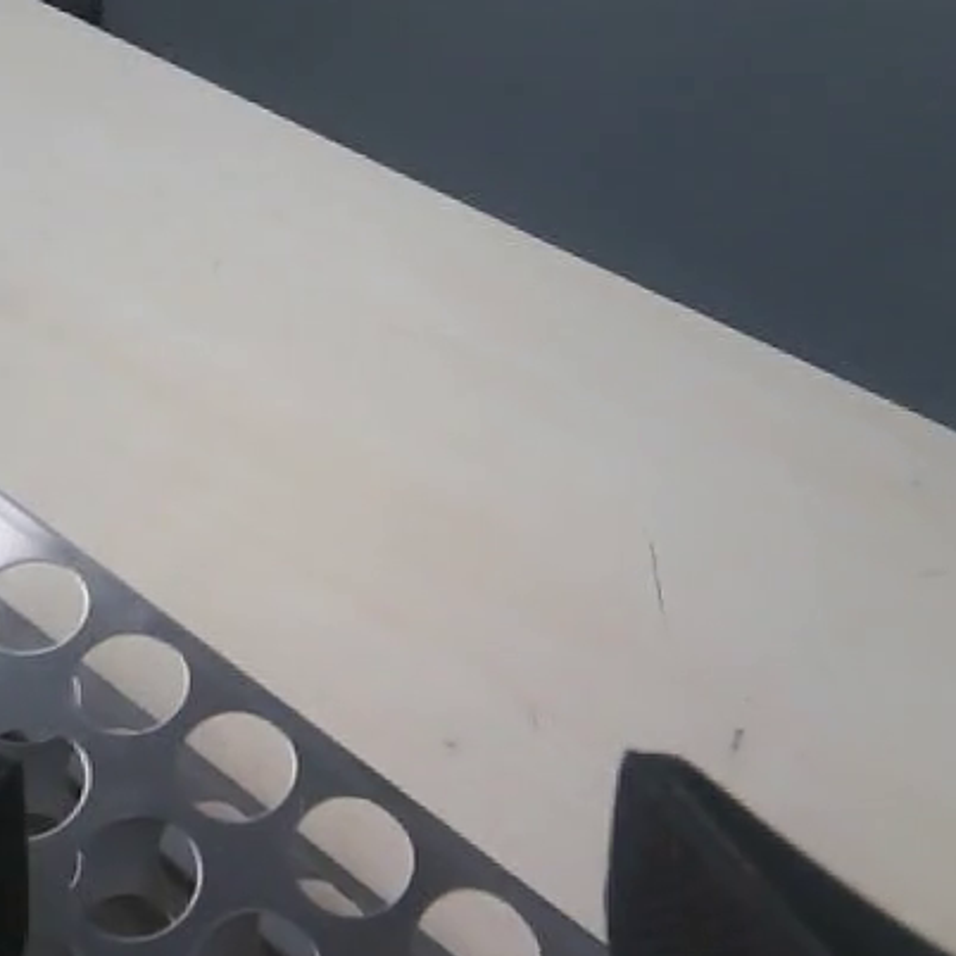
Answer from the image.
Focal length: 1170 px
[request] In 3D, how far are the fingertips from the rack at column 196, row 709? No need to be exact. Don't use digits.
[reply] one hundred three millimetres
